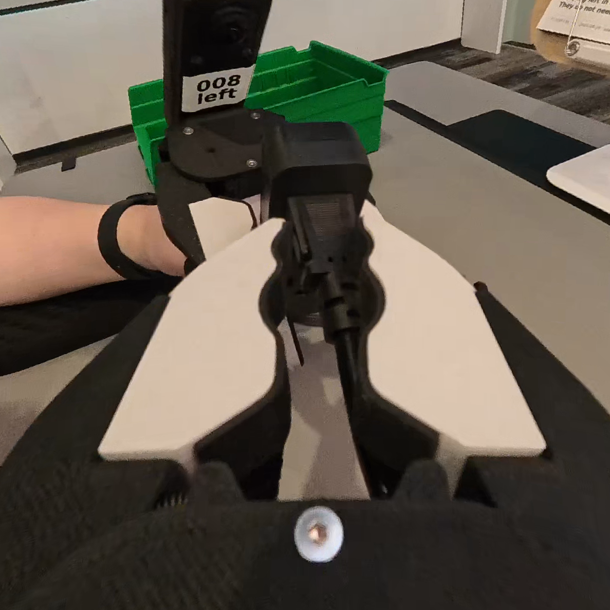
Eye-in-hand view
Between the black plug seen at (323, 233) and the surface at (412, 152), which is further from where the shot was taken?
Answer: The surface at (412, 152), I'd say.
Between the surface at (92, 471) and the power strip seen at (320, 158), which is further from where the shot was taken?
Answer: The power strip seen at (320, 158), I'd say.
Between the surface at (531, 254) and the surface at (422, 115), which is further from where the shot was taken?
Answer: The surface at (422, 115), I'd say.
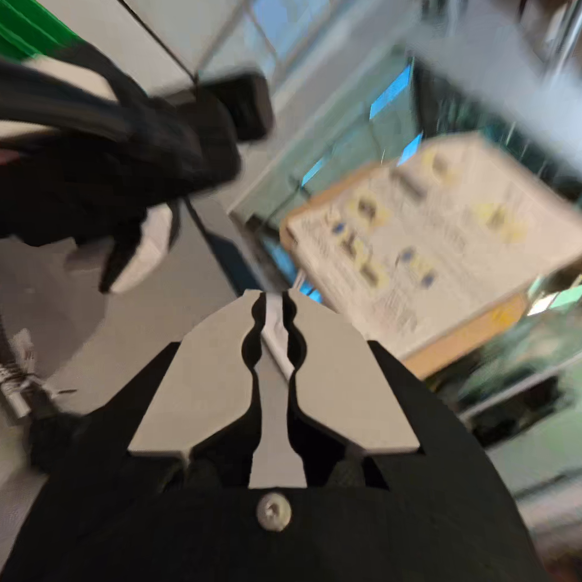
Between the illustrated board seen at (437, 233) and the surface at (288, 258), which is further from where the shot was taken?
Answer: The surface at (288, 258), I'd say.
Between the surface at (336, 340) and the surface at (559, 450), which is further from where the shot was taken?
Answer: The surface at (559, 450), I'd say.
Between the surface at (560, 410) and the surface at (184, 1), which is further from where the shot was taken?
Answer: The surface at (560, 410), I'd say.
